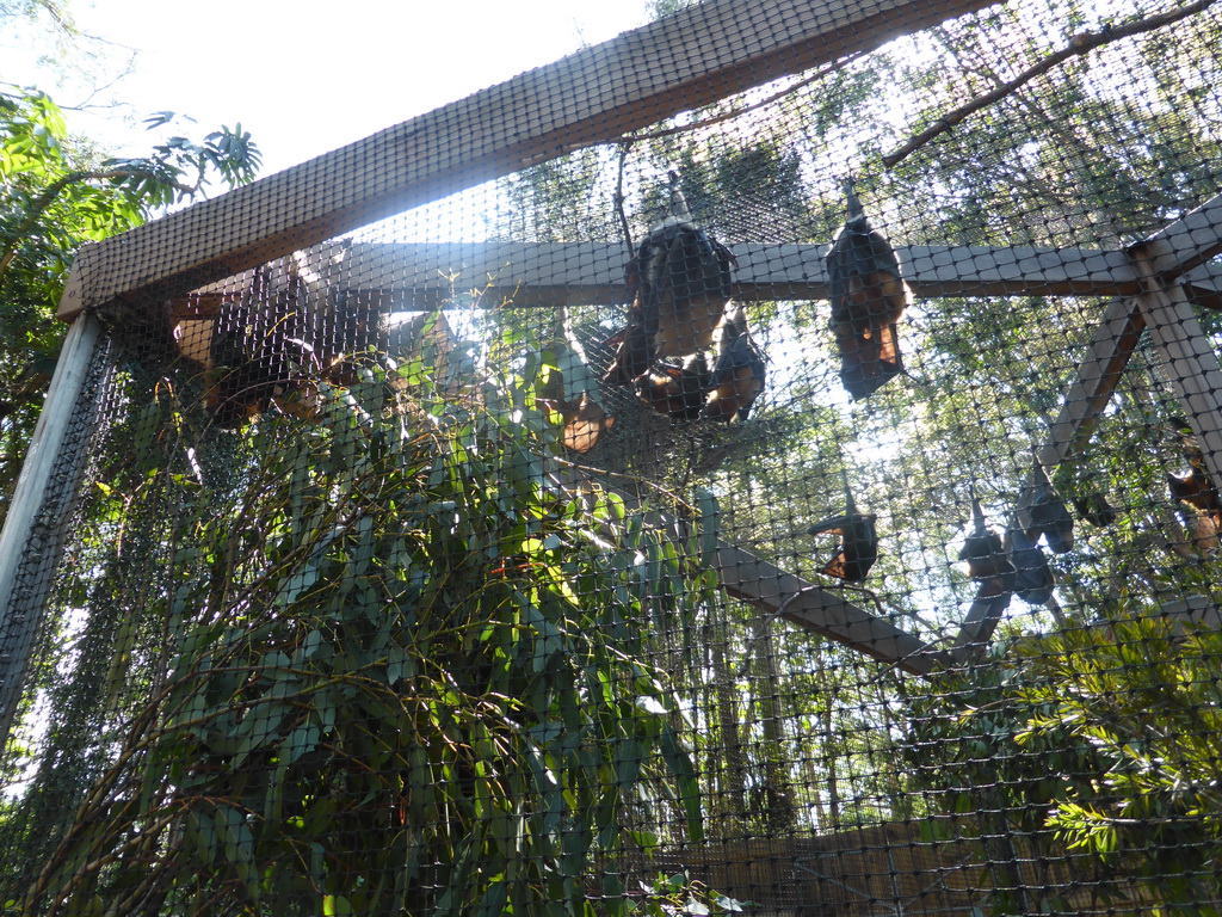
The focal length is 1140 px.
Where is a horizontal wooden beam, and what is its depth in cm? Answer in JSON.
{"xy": [750, 278], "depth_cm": 154.0}
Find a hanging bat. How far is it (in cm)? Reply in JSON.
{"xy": [864, 302], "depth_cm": 148.3}
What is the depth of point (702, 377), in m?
1.609
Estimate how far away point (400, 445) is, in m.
1.389
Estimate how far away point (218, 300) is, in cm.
163.4
